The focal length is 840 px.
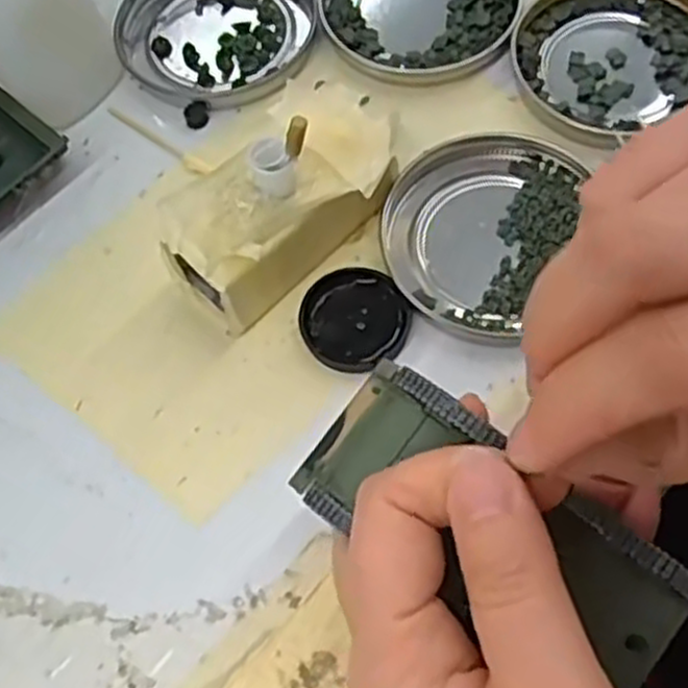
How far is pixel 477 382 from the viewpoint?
0.885ft

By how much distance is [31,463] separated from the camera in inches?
10.61

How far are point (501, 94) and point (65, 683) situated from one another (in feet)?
0.816

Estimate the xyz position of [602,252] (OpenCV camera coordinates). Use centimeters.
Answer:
(4.6, -1.6, 14.8)

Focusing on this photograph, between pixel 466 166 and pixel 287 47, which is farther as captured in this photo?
pixel 287 47

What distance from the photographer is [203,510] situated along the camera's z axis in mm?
258

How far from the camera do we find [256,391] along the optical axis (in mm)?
274

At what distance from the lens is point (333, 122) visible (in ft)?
0.901

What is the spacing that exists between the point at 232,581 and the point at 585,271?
0.149 m

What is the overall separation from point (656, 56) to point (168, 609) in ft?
0.862

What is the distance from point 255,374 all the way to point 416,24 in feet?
0.528

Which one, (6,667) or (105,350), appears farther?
(105,350)

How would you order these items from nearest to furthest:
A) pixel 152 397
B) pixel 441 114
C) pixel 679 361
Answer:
pixel 679 361
pixel 152 397
pixel 441 114

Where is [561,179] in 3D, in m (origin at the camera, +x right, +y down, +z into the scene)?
(0.078, -0.059, 0.296)

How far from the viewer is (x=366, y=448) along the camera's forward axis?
215 millimetres

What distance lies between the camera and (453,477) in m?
0.181

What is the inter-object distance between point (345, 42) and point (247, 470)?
0.174 metres

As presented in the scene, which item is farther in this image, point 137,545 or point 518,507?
point 137,545

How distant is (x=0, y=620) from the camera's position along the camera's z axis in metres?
0.250

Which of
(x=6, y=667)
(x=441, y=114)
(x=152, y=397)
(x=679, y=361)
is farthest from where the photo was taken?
(x=441, y=114)

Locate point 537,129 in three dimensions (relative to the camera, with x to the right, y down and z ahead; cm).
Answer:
(7.2, -8.0, 31.1)

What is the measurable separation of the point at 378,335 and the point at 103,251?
104 millimetres

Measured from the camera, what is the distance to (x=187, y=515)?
25.8 cm
